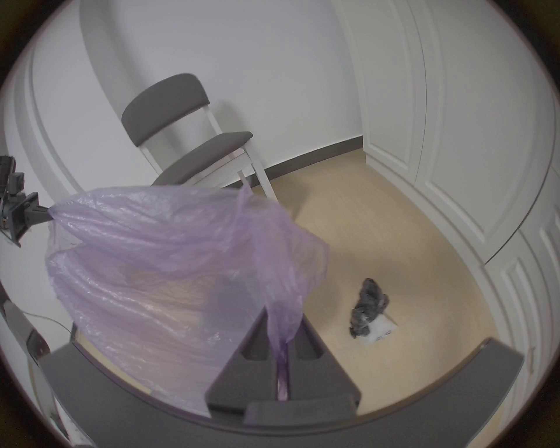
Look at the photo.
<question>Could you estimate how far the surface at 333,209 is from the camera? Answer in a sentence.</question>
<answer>Measured from the camera, the surface at 333,209 is 67.5 centimeters away.</answer>
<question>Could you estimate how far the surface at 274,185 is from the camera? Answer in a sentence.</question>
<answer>Measured from the camera, the surface at 274,185 is 97.4 centimeters away.</answer>
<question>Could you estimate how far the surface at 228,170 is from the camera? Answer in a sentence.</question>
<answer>Measured from the camera, the surface at 228,170 is 41.2 centimeters away.</answer>
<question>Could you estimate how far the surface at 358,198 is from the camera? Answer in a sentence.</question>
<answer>Measured from the camera, the surface at 358,198 is 66.6 centimeters away.</answer>
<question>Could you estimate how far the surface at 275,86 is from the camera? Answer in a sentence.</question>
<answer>Measured from the camera, the surface at 275,86 is 64.1 centimeters away.</answer>
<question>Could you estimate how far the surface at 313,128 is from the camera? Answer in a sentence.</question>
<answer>Measured from the camera, the surface at 313,128 is 83.4 centimeters away.</answer>
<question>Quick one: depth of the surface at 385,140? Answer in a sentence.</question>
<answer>The estimated depth of the surface at 385,140 from the camera is 54.7 centimeters.</answer>
